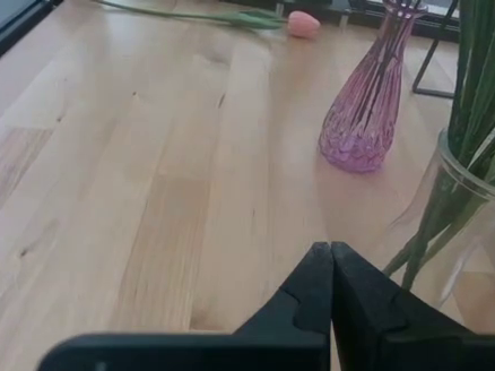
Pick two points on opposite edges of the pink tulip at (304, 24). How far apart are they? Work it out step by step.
Real size ≈ 4.2 cm
Edges: (288, 22), (317, 27)
Size in the image = sqrt((317 - 288)^2 + (27 - 22)^2) = 29 px
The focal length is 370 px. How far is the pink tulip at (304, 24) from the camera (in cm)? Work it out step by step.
Distance = focal length * real size / size in the image = 370 * 4.2 / 29 = 53.6 cm
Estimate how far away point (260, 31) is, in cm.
51.8
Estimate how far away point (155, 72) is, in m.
0.401
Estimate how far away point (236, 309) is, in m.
0.235
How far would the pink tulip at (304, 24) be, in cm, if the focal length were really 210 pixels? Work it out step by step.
Distance = focal length * real size / size in the image = 210 * 4.2 / 29 = 30.4 cm
